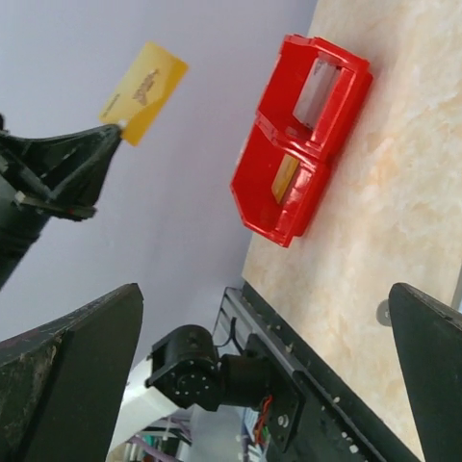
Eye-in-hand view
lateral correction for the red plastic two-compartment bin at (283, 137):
Right
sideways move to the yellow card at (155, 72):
10.1 centimetres to the left
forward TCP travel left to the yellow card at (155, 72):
26.0 centimetres
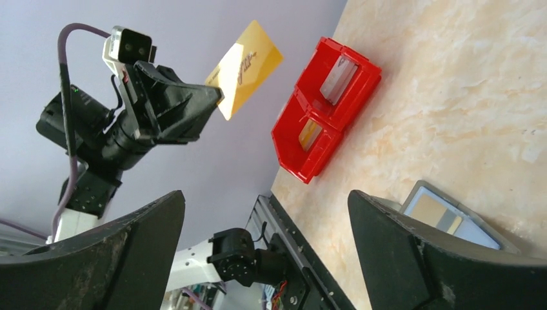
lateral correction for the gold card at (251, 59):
Left
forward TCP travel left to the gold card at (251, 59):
16.3 centimetres
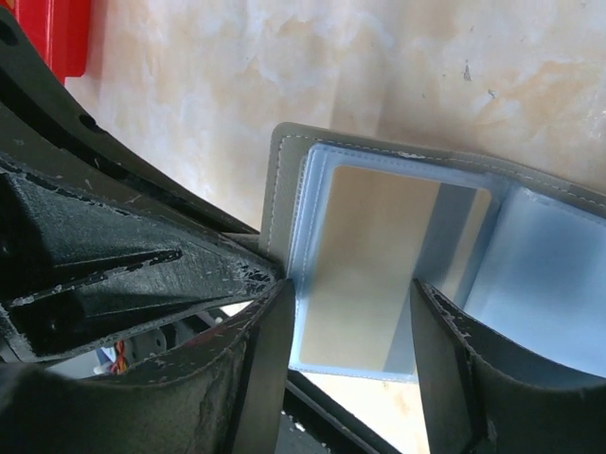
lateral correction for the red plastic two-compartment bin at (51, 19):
Left
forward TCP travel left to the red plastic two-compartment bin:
18.9 centimetres
